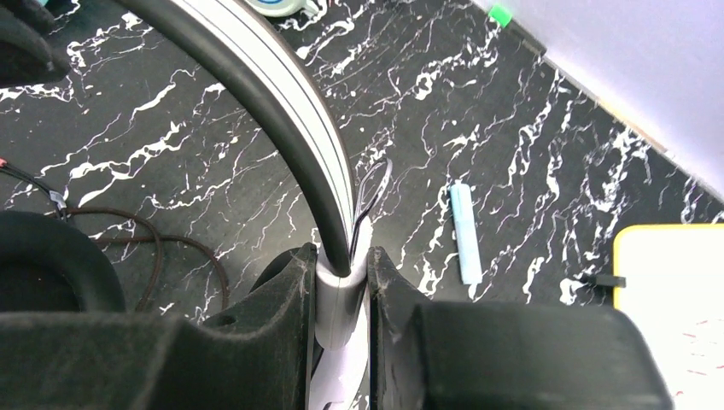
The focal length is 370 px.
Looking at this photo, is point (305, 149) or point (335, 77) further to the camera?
point (335, 77)

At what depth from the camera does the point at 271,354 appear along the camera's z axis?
72 mm

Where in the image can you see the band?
[282, 93]

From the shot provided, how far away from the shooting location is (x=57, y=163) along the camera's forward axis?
356 millimetres

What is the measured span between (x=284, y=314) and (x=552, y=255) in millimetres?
463

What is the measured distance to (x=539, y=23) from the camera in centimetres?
54.2

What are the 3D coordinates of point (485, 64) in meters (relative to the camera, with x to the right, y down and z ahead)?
(0.174, -0.205, 0.523)

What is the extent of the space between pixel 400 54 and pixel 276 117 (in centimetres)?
44.6

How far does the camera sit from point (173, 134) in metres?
0.390

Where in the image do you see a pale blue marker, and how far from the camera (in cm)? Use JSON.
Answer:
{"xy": [465, 231], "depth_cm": 43.1}

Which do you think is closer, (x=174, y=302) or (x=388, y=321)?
(x=388, y=321)

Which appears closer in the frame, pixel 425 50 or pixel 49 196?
pixel 49 196

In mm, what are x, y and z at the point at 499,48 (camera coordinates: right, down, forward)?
(199, -234, 537)

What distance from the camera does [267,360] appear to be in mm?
70

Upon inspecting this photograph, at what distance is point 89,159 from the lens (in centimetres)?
36.4

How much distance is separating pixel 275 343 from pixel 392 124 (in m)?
0.410

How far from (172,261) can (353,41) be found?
341 millimetres

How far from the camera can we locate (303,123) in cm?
9.5

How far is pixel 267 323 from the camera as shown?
0.072m
